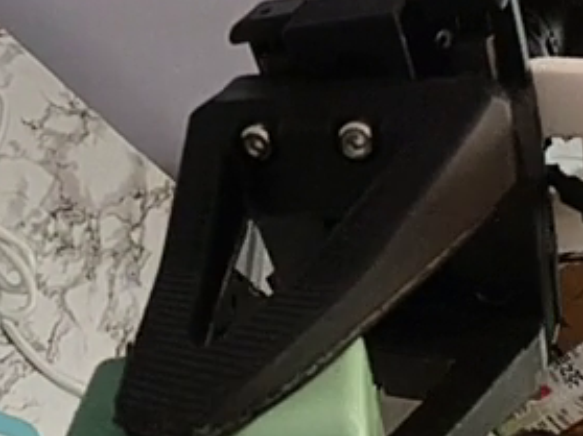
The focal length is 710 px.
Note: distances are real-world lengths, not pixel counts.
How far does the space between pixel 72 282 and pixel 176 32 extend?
10.96 inches

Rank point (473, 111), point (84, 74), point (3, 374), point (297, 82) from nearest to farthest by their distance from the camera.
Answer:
1. point (473, 111)
2. point (297, 82)
3. point (3, 374)
4. point (84, 74)

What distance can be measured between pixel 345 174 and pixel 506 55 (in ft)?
0.14

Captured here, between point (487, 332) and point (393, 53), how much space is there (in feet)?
0.21

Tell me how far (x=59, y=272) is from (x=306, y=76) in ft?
1.26

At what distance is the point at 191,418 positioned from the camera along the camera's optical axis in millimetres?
90

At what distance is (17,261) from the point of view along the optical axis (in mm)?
406

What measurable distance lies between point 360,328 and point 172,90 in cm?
60.4

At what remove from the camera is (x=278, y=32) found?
149 mm

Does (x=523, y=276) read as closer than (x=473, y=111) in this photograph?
No

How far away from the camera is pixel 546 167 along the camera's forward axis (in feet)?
0.49

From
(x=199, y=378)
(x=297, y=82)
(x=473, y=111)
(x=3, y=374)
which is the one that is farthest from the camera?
(x=3, y=374)

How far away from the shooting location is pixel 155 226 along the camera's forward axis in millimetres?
611

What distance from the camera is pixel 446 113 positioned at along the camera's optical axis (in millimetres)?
118

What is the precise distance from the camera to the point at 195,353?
0.10m

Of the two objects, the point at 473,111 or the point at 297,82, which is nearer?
the point at 473,111

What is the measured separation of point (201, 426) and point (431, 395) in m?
0.07

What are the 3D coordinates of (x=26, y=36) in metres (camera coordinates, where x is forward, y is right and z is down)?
(0.646, -0.262, -0.177)

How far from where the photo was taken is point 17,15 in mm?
634

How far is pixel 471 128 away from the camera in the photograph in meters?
0.12

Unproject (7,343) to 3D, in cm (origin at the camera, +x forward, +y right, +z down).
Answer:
(41.0, -17.3, 8.1)

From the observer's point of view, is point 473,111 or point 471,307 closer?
point 473,111

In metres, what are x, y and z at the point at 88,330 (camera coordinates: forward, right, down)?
(0.474, -0.139, 0.080)
